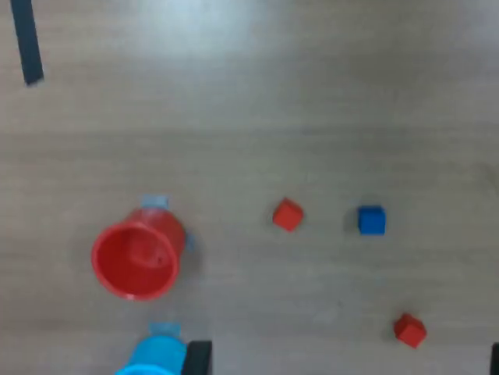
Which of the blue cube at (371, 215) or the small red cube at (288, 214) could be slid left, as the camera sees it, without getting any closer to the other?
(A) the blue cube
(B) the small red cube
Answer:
B
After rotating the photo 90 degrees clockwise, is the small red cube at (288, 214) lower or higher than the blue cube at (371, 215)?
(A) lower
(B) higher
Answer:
B
